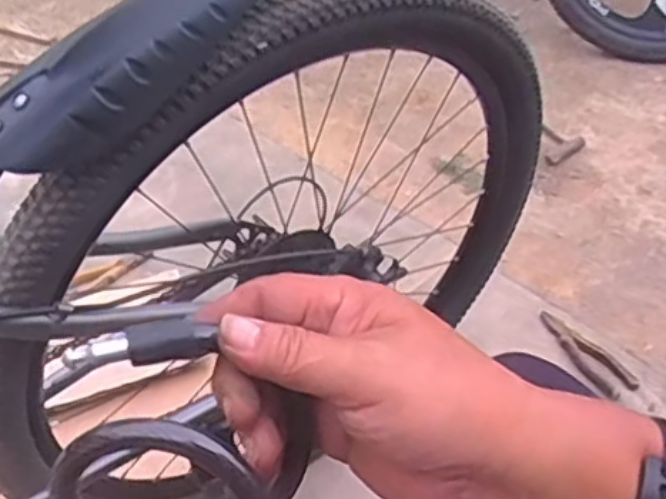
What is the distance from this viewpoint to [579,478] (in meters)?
0.310

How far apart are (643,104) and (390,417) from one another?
4.613 feet

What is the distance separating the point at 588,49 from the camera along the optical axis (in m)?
1.622

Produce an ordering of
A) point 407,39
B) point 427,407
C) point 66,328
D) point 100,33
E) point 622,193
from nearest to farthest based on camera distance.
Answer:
1. point 427,407
2. point 100,33
3. point 66,328
4. point 407,39
5. point 622,193

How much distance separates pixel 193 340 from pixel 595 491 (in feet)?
0.538

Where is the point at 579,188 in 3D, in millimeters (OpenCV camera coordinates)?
(417, -103, 1409)

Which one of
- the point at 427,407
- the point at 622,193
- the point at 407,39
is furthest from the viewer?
the point at 622,193

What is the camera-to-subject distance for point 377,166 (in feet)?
4.804

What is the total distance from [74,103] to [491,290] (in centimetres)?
85.5

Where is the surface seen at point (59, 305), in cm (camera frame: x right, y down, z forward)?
(-18.9, 3.9, 54.0)

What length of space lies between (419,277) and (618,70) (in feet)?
2.834

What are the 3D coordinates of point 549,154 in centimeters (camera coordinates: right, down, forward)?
(37.7, -16.6, 144.6)

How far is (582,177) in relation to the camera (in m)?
1.423

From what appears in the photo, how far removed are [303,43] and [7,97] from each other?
203 millimetres

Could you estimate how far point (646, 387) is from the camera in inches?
43.70

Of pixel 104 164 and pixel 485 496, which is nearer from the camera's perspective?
pixel 485 496

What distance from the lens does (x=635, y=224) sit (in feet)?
4.345

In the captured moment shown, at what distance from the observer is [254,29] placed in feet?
1.796

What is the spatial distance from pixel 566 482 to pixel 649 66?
146.0 centimetres

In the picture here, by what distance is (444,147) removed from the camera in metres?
1.457

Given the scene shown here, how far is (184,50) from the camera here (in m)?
0.505

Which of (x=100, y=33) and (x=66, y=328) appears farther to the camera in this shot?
(x=66, y=328)

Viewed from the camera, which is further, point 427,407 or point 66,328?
point 66,328
